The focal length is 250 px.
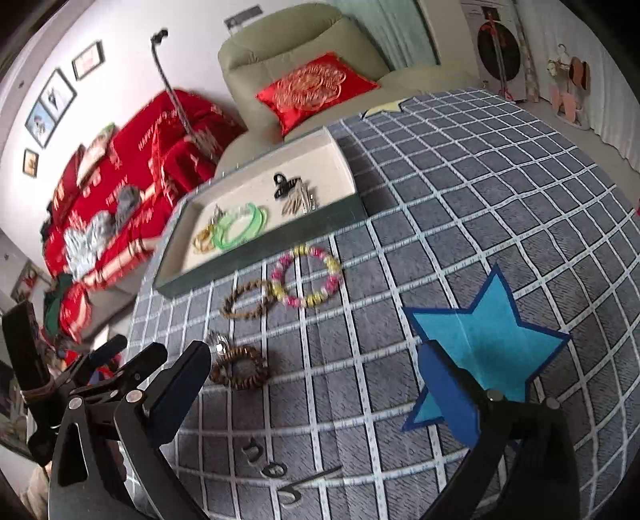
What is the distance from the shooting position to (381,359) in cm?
15.9

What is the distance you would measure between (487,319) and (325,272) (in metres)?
0.14

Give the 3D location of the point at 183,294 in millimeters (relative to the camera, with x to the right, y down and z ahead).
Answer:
(-178, 29, 303)

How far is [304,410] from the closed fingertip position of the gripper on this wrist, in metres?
0.07

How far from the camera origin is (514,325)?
12.6 cm

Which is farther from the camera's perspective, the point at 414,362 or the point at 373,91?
the point at 373,91

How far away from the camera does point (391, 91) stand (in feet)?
2.05

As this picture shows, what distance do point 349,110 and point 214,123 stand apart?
884 millimetres

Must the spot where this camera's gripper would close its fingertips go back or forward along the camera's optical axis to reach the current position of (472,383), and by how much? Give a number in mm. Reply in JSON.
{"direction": "back", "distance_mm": 60}

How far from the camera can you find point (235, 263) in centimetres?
26.5

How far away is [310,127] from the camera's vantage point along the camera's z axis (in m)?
0.71

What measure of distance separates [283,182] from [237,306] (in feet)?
0.56

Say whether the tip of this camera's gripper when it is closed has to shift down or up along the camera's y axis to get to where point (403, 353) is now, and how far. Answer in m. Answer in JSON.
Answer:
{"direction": "down", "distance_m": 0.019}

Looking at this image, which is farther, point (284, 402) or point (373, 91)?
point (373, 91)

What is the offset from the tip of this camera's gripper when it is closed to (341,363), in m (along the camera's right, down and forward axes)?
(0.019, 0.029, 0.040)

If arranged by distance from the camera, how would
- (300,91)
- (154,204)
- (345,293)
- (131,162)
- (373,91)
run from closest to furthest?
(345,293), (373,91), (300,91), (154,204), (131,162)

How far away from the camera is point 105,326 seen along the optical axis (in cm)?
152.9

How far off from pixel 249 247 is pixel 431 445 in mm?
237

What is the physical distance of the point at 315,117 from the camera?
2.416ft

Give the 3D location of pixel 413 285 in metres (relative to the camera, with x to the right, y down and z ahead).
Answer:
(0.077, 0.009, 0.179)

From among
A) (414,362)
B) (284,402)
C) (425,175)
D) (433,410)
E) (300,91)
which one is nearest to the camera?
(433,410)

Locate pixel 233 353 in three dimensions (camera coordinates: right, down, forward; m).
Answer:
(-0.072, 0.072, 0.205)

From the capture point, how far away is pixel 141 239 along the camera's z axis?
3.236 ft

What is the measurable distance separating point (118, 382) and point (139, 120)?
173.8 cm

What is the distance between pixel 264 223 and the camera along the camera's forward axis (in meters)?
0.30

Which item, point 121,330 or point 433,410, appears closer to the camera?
point 433,410

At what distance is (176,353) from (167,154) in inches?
35.64
